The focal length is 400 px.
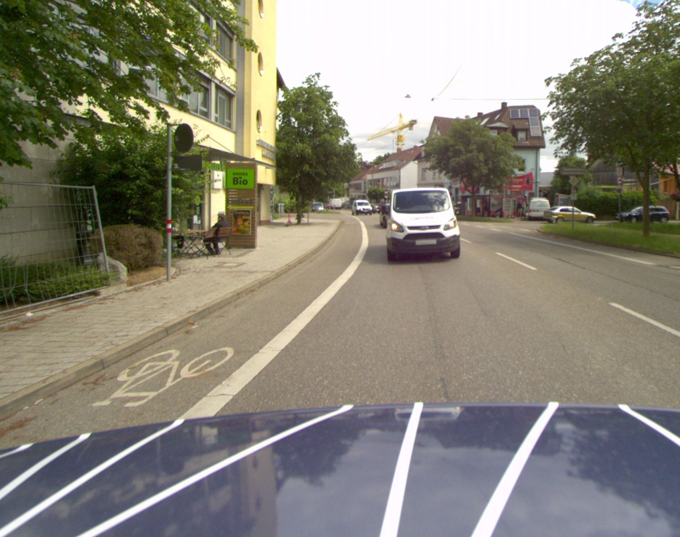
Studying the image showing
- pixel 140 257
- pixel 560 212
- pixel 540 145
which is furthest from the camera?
pixel 540 145

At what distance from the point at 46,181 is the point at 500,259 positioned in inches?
424

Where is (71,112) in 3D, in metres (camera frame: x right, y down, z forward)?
(-4.30, -2.61, 7.24)

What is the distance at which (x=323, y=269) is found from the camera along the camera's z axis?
438 inches

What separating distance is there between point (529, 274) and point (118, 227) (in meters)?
9.76

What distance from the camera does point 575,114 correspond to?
518 inches

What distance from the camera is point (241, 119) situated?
21182 mm

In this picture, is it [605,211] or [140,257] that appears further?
[605,211]

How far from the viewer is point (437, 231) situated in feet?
33.2

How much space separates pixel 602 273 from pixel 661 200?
32.2m

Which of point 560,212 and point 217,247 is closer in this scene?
point 217,247

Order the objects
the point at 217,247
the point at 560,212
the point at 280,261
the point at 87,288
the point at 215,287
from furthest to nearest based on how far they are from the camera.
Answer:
the point at 560,212 > the point at 217,247 > the point at 280,261 > the point at 215,287 > the point at 87,288

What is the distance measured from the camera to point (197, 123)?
56.2 ft

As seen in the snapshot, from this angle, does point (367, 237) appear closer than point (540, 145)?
Yes

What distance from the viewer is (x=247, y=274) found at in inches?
414

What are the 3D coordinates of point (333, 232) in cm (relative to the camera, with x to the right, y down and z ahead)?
(-16, -194, 2192)

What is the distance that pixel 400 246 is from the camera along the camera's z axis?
32.7ft

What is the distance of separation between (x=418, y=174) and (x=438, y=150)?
3286 centimetres

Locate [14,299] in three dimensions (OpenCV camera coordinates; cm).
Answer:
(-504, 39, 773)

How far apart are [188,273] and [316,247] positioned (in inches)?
213

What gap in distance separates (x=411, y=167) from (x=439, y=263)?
56344 mm

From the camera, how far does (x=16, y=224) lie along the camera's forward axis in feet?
30.9

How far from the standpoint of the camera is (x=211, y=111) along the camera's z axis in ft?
60.3
